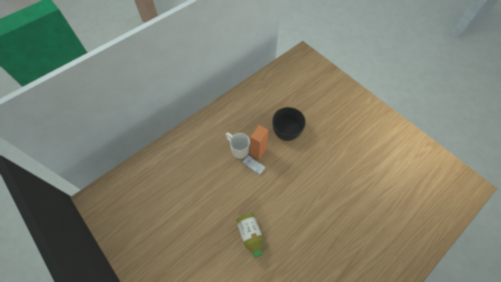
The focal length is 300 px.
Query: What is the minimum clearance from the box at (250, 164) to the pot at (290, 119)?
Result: 129mm
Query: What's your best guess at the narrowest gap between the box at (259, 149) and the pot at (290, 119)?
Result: 56mm
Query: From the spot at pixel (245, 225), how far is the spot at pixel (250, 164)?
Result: 239mm
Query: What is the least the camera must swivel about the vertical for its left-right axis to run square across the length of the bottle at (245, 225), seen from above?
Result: 20 deg
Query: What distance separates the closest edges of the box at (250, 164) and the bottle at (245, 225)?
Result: 152mm
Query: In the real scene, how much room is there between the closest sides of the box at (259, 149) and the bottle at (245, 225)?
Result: 213mm
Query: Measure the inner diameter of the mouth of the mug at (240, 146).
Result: 69mm
